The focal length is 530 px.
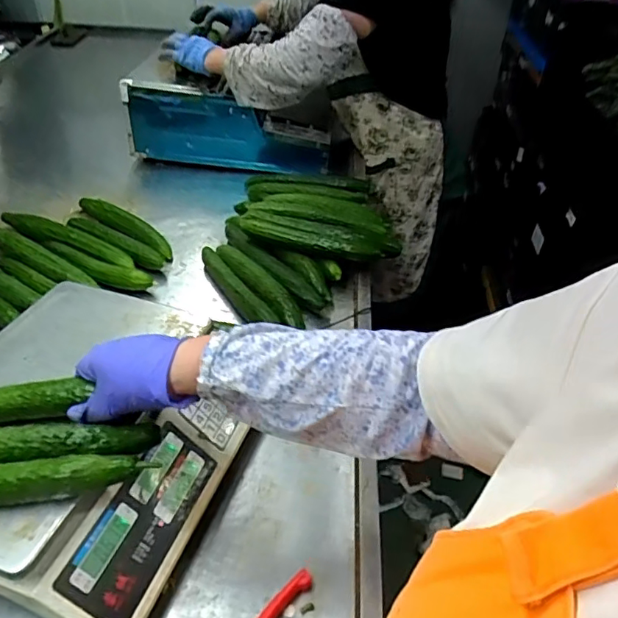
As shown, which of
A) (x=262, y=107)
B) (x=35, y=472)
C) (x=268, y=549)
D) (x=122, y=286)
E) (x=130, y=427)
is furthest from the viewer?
(x=262, y=107)

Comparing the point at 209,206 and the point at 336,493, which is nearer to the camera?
the point at 336,493

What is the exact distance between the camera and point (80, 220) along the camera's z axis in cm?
95.1

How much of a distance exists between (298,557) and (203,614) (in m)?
0.107

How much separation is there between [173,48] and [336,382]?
89.9 centimetres

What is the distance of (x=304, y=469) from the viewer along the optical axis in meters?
0.623

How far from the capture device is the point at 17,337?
619 mm

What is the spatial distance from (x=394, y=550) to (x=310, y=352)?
112.5 centimetres

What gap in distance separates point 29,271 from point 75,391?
0.426 m

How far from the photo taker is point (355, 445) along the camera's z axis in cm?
43.0

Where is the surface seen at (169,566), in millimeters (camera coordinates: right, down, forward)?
(-134, 248, 509)

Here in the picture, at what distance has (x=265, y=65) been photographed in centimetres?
93.7

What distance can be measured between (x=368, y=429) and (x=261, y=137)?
82.0 cm

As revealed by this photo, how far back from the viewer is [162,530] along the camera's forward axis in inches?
20.30

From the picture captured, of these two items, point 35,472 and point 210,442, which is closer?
point 35,472

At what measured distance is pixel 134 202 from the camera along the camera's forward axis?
3.460ft

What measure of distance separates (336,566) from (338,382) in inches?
9.60

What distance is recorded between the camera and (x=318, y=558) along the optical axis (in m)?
0.551

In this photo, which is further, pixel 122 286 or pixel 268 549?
pixel 122 286

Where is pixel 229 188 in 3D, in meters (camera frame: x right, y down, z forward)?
(-0.169, -0.254, 1.116)

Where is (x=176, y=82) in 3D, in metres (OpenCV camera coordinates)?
(-0.272, -0.463, 1.082)

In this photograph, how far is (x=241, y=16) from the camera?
4.076 ft

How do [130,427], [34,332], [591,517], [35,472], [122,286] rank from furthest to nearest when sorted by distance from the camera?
[122,286] > [34,332] > [130,427] > [35,472] > [591,517]
